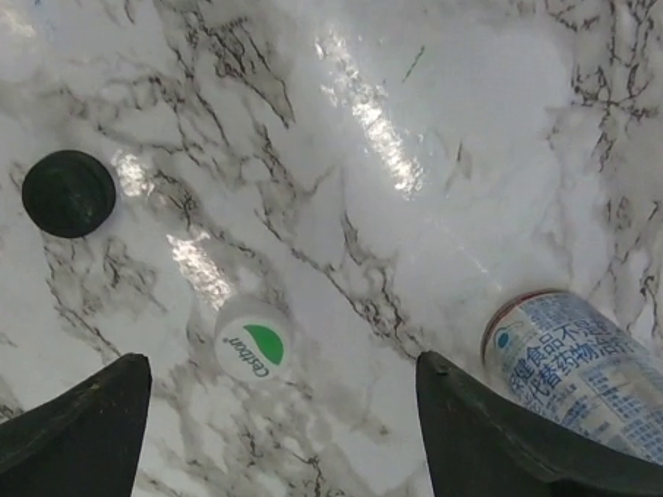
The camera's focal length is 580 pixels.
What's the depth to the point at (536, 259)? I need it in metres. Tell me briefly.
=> About 0.241 m from the camera.
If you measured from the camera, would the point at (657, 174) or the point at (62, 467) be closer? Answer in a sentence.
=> The point at (62, 467) is nearer the lens.
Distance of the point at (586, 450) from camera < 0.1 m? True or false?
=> True.
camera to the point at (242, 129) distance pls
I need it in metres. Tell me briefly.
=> Close to 0.209 m.
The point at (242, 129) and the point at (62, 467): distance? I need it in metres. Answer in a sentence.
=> I get 0.142 m.
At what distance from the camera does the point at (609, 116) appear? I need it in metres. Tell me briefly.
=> Estimated at 0.224 m.
